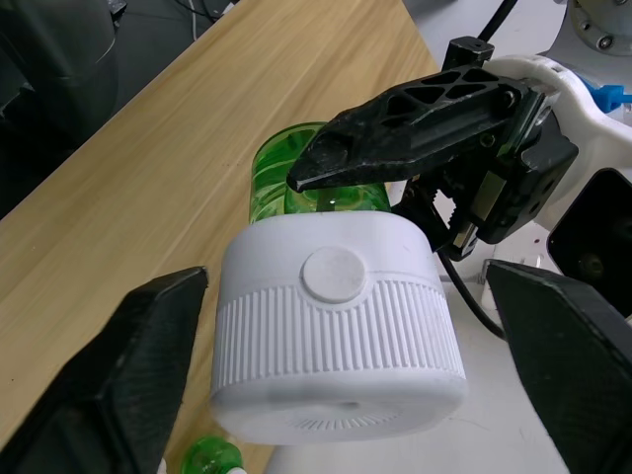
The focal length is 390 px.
Seen from the camera, of the point at (146, 160) and the point at (325, 48) the further one is the point at (325, 48).
The distance separating the point at (502, 79) and the point at (146, 160) is roughly 10.4 inches.
In camera coordinates, the point at (185, 89) has a depth of 12.8 inches.
Seen from the camera, the point at (613, 67) lies at a depth of 5.9 inches.
